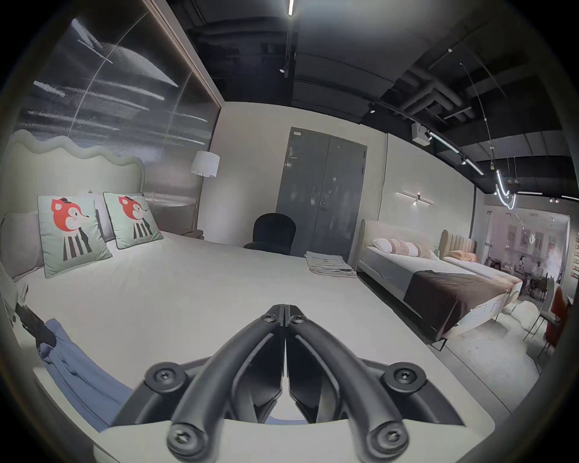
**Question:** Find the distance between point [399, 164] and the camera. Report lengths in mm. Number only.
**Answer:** 2786

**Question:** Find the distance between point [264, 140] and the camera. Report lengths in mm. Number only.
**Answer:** 2641

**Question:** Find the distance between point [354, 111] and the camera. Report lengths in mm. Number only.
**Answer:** 2351

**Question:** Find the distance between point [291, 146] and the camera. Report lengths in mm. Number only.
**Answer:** 2684

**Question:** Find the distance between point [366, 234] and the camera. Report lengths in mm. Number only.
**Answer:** 2728

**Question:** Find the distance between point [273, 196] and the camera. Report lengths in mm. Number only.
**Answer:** 2780

